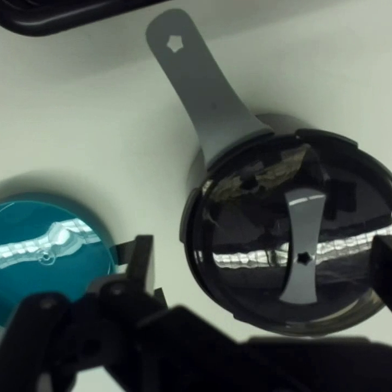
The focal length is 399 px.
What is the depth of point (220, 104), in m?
0.19
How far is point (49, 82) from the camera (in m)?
0.26
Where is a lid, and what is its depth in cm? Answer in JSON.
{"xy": [252, 282], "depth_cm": 20.0}
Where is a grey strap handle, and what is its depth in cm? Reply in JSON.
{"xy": [305, 234], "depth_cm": 18.9}
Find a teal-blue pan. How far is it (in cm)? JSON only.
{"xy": [38, 272], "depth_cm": 31.2}
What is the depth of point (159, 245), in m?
0.31
